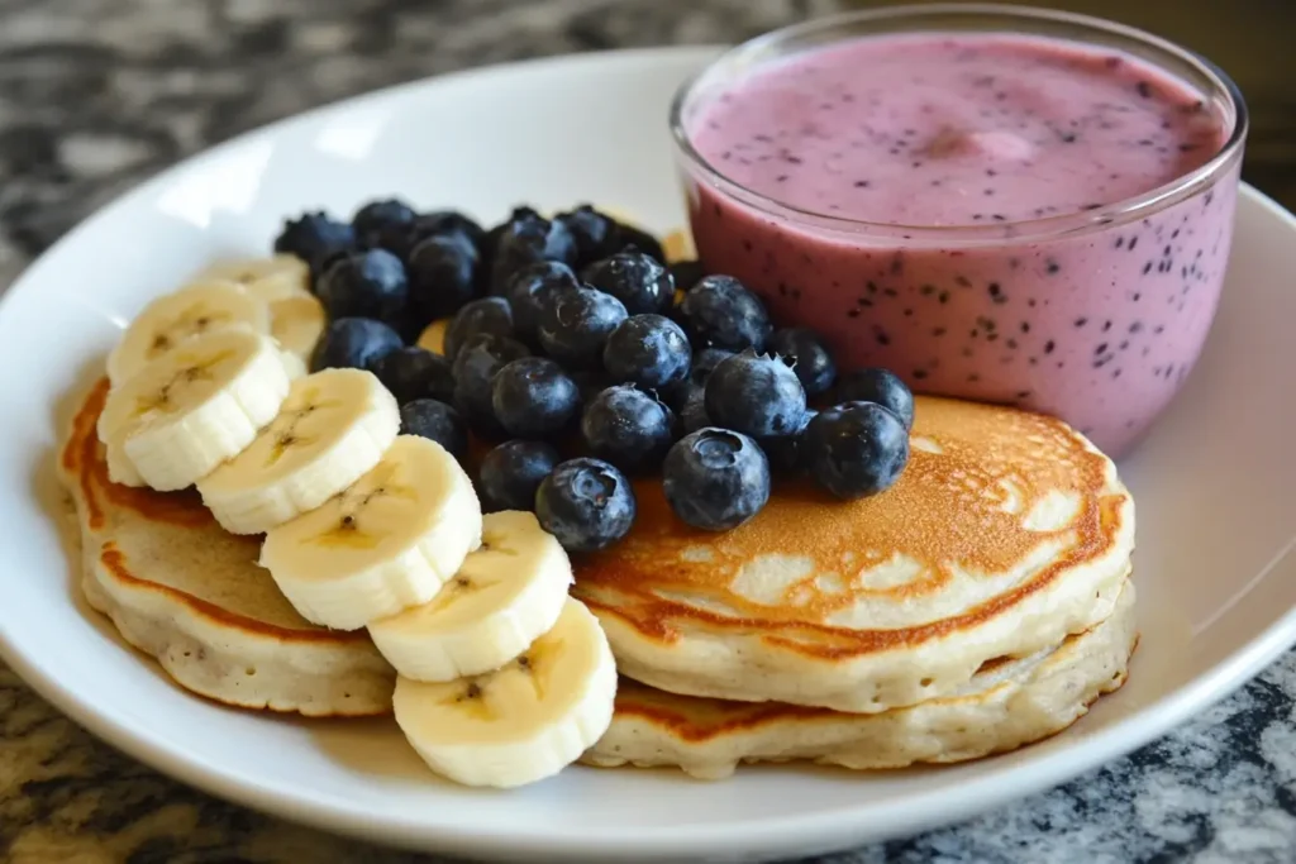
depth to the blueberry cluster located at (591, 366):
34.7 cm
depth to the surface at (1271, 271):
39.6 cm
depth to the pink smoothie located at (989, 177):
36.1 cm
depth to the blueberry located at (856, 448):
32.2 cm
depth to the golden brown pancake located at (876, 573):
31.8 cm
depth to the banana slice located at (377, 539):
31.8 cm
